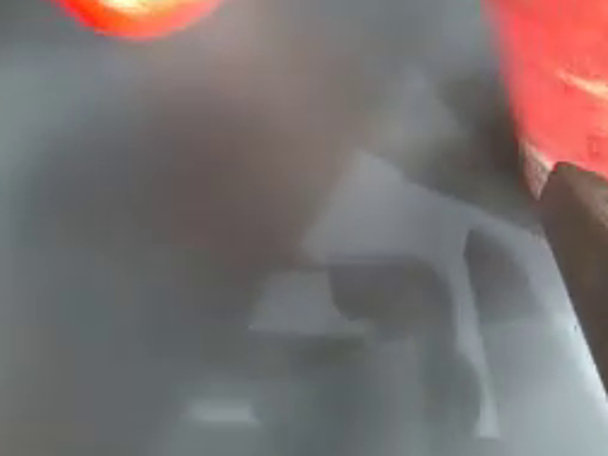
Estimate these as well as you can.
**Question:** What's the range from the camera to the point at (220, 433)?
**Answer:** Approximately 198 millimetres

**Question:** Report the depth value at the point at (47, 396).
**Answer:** Approximately 217 millimetres

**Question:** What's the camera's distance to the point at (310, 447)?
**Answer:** Approximately 191 millimetres

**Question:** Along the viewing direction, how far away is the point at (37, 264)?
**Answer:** Approximately 235 millimetres

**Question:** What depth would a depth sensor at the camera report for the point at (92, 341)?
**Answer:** Approximately 219 millimetres

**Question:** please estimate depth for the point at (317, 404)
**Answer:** Approximately 194 millimetres

